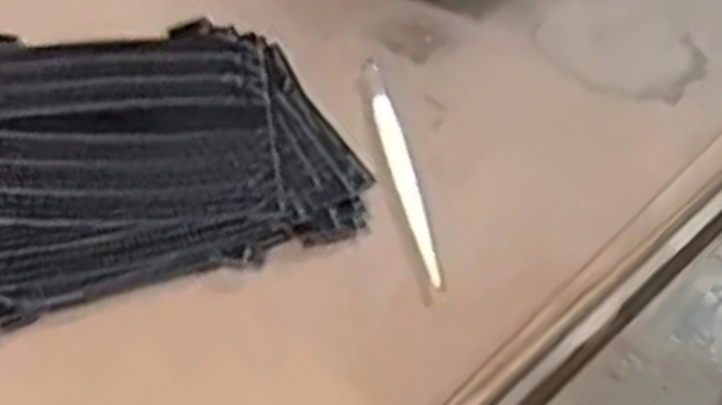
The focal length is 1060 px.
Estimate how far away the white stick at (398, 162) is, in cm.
48.9
